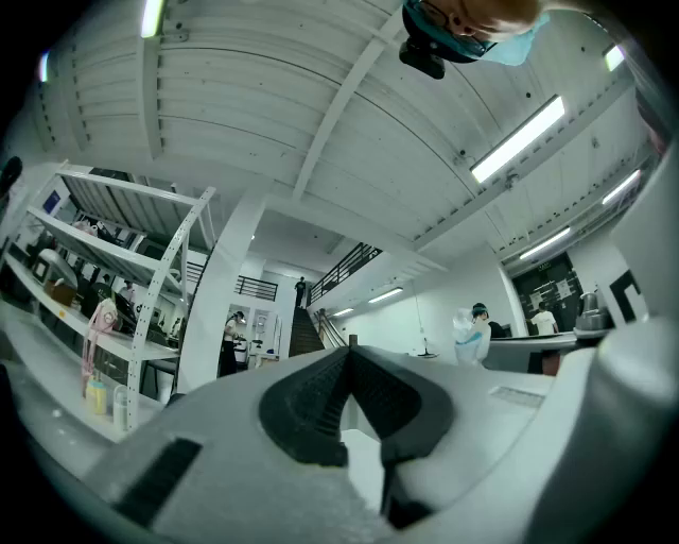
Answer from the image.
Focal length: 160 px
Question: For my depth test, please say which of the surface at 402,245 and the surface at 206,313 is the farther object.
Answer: Probably the surface at 402,245.

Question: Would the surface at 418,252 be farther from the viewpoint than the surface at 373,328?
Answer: No

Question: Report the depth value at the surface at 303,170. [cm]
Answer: Estimated at 145 centimetres.

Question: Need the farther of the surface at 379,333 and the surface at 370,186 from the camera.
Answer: The surface at 379,333 is deeper.

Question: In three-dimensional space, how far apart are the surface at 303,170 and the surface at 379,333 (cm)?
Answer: Roughly 446 centimetres.

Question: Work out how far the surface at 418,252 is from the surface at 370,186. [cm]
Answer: 145 centimetres

